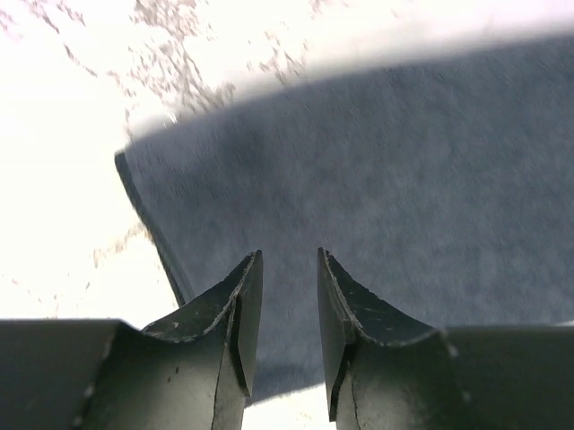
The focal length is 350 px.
### i need the depth for the spot at (58, 64)
Answer in millimetres.
The depth is 157 millimeters.

### i need the depth for the spot at (18, 291)
Answer in millimetres.
The depth is 193 millimeters.

### i need the depth for the spot at (117, 187)
Answer in millimetres.
The depth is 179 millimeters.

### i need the depth for the spot at (307, 356)
Answer in millimetres.
The depth is 220 millimeters.

### i need the depth for the spot at (447, 89)
Answer in millimetres.
The depth is 178 millimeters.

### i need the depth for the spot at (111, 271)
Answer in millimetres.
The depth is 195 millimeters.

